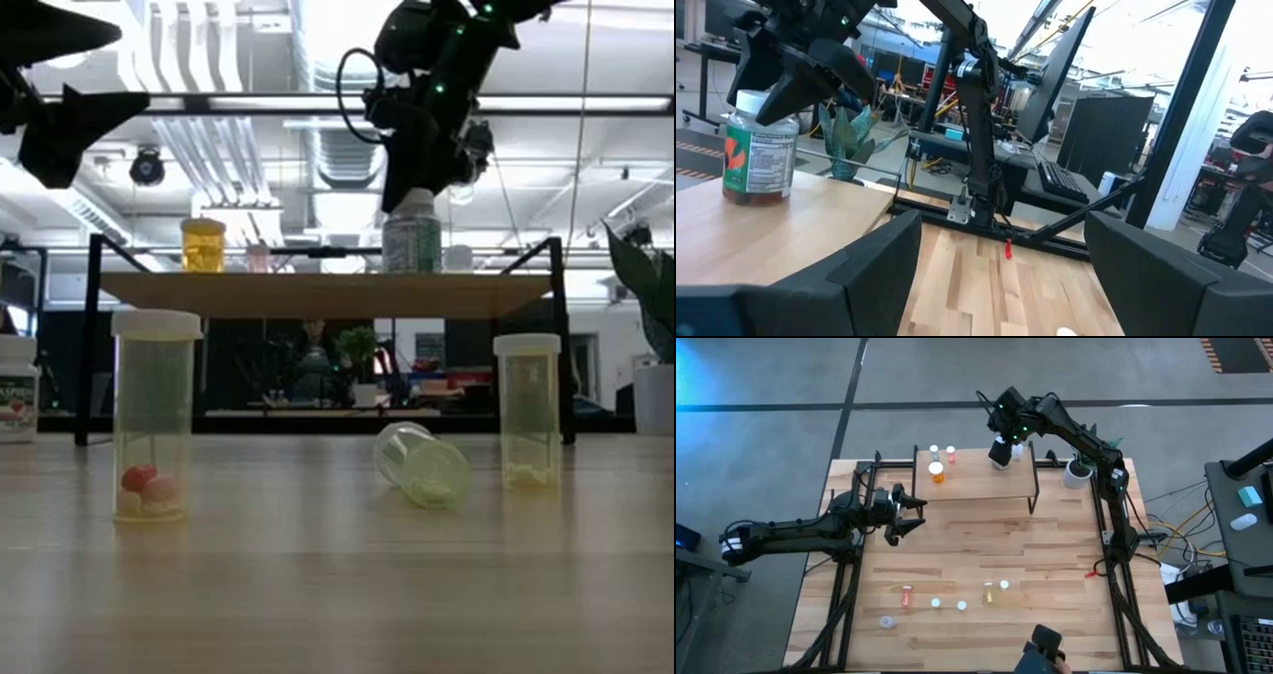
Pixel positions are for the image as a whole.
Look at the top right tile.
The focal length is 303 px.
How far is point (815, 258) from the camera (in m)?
0.260
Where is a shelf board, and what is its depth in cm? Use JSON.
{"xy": [779, 233], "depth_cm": 28.0}
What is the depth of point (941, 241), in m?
0.654
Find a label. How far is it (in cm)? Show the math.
Pixel: (760, 154)
Edges: (756, 192), (761, 132)
Apparent size = √((761 - 756)² + (192 - 132)²) = 60 px
Real size ≈ 6.2 cm
Depth = focal length · real size / apparent size = 303 · 6.2 / 60 = 31.3 cm
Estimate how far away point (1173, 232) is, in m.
3.863
